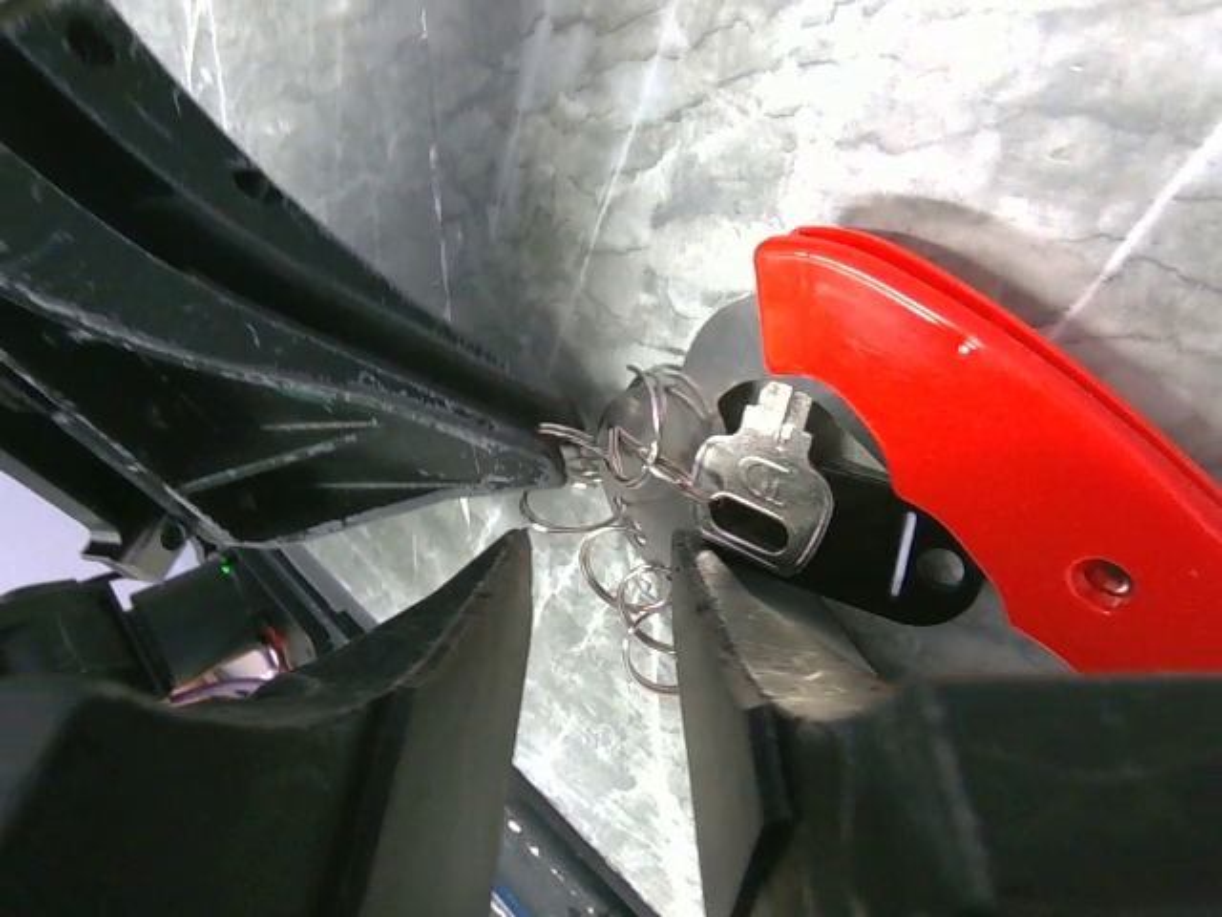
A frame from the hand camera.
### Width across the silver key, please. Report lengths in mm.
approximately 23mm

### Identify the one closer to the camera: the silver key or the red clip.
the red clip

